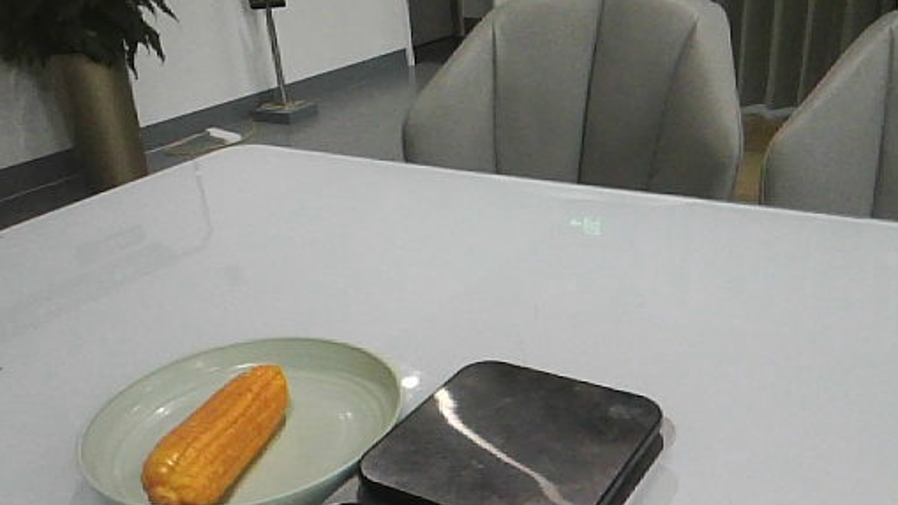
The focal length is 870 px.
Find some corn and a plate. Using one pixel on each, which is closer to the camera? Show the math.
Corn: at (193, 468), depth ≈ 48.0 cm
Plate: at (344, 392), depth ≈ 59.8 cm
Depths: 48.0 < 59.8
Closer: corn
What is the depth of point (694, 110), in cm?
110.6
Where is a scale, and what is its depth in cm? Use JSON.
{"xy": [514, 459], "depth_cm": 46.9}
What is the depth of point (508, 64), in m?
1.255
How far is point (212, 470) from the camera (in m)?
0.489
